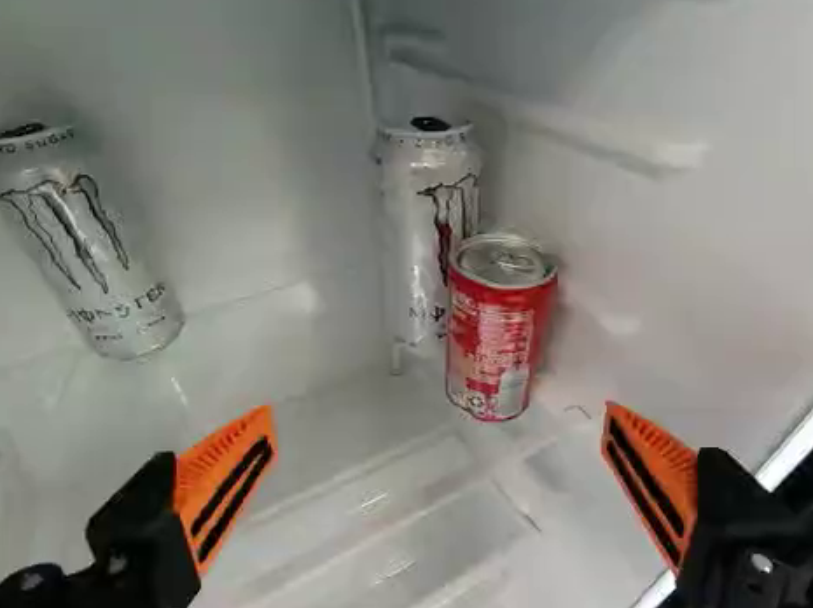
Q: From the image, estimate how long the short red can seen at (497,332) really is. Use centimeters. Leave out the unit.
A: 11.0
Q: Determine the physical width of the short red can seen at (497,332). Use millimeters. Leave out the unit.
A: 54
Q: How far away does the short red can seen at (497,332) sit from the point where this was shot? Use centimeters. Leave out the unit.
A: 21.1
